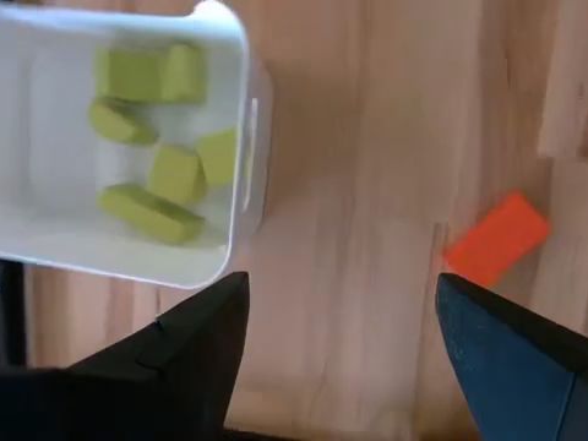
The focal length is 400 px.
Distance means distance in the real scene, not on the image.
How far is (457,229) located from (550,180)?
0.063m

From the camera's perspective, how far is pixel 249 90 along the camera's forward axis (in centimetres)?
19.4

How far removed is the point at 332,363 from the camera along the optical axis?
0.919ft

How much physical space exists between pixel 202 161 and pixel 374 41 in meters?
0.130

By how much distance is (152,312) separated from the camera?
11.96 inches

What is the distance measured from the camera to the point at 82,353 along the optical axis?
0.321 m

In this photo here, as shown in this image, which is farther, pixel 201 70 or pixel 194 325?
pixel 201 70

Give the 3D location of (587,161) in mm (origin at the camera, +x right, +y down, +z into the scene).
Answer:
(178, -36, 231)

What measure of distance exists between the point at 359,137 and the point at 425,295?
0.114 meters

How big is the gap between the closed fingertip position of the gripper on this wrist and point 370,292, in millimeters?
166

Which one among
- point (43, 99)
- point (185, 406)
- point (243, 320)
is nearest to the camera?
point (185, 406)

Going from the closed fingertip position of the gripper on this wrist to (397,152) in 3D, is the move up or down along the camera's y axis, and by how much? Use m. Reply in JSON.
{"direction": "up", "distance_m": 0.064}

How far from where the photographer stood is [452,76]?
0.240 m

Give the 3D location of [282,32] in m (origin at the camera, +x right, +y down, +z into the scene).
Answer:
(-0.007, -0.121, 0.257)

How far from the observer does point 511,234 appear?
232 mm

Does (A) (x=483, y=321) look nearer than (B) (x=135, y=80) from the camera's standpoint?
Yes

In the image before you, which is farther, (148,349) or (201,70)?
(201,70)

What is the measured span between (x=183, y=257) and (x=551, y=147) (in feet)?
0.771

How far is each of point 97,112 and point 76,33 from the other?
0.168ft

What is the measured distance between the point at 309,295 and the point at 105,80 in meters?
0.190

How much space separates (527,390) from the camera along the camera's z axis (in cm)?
6.9

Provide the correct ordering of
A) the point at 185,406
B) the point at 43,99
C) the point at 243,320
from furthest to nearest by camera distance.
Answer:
1. the point at 43,99
2. the point at 243,320
3. the point at 185,406

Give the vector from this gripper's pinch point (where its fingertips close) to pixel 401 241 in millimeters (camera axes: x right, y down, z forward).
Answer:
(55, -6, 151)

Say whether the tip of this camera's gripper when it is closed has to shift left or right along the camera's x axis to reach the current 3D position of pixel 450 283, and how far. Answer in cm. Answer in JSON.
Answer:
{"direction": "right", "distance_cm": 2.4}

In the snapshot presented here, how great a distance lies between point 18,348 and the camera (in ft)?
1.069

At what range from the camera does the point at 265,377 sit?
29.2 centimetres

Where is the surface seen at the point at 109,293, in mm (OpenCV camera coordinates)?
(-141, 56, 309)
